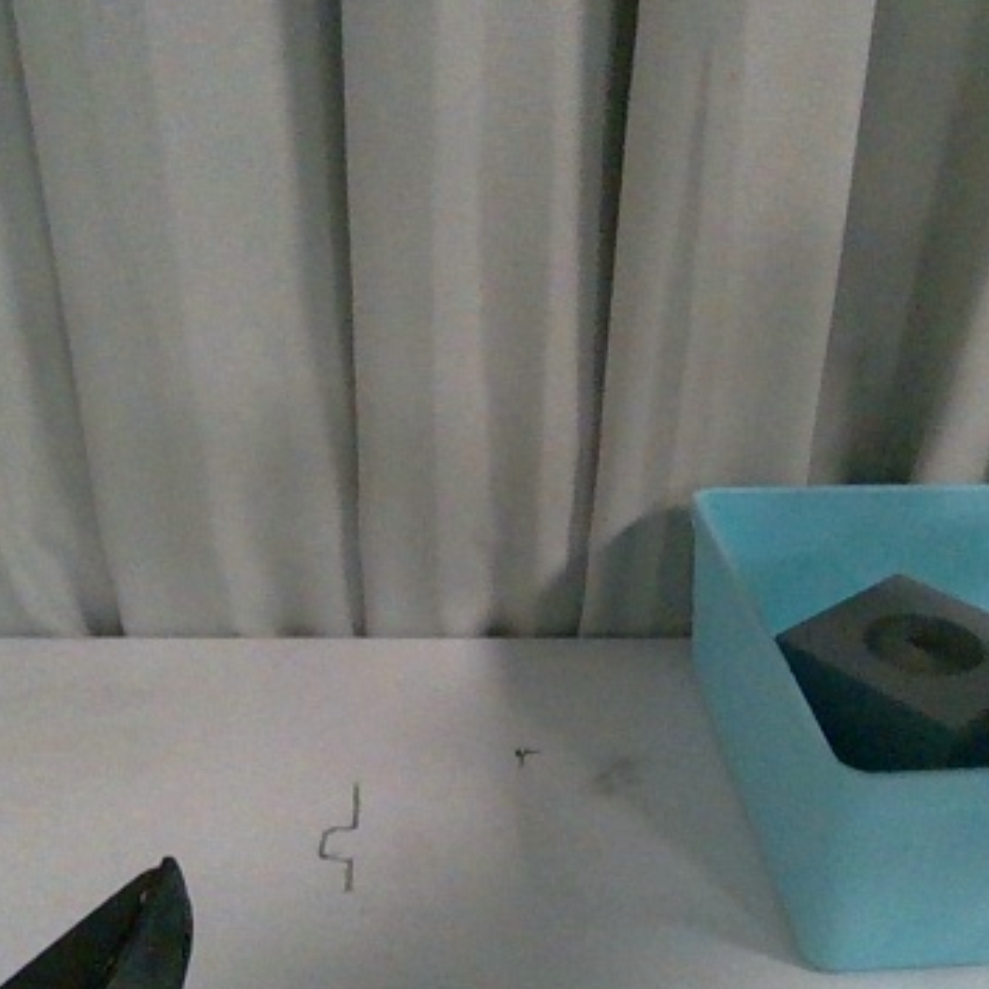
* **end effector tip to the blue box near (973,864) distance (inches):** 13.1
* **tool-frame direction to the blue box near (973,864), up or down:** down
